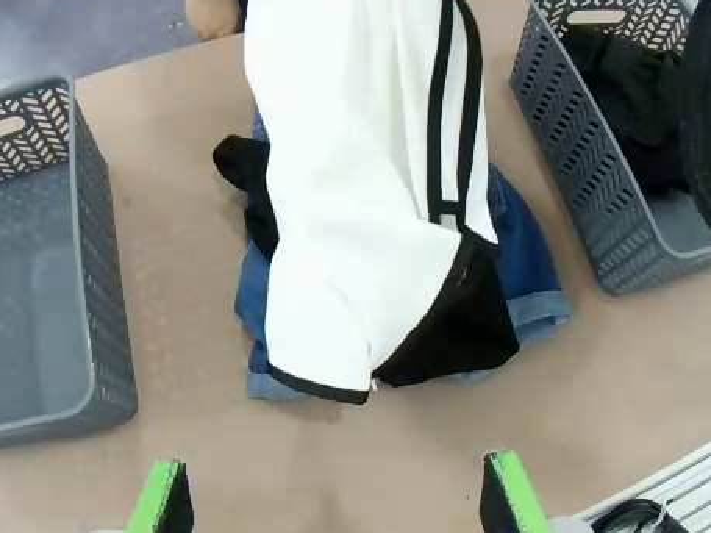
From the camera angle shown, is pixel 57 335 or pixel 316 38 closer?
pixel 316 38

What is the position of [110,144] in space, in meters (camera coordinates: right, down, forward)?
(-0.258, -0.132, 0.552)

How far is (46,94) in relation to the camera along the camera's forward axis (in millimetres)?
446

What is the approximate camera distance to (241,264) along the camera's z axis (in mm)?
510

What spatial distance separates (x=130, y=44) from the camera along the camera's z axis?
5.616ft

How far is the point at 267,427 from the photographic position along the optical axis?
0.459m

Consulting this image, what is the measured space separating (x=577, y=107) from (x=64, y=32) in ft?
6.238

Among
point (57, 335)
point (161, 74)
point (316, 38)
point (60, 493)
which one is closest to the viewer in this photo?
point (316, 38)

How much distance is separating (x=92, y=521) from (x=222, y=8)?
69.0 centimetres

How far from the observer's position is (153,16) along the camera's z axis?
176.7cm

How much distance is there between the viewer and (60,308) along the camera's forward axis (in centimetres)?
47.9

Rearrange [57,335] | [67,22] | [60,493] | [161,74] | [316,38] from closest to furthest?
1. [316,38]
2. [60,493]
3. [57,335]
4. [161,74]
5. [67,22]

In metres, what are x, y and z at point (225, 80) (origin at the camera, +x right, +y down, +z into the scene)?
(-0.140, -0.206, 0.589)

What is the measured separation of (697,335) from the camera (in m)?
0.511

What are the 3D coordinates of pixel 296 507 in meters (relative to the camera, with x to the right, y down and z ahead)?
(-0.047, 0.198, 0.435)

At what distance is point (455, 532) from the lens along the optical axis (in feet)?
1.424

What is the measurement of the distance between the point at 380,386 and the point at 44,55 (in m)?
1.852

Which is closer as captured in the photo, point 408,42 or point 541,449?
point 408,42

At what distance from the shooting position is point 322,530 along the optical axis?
0.429m

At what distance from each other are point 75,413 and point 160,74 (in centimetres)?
40.8

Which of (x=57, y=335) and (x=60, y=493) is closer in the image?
(x=60, y=493)

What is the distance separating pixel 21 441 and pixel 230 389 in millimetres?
195

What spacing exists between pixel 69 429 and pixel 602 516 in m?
0.568
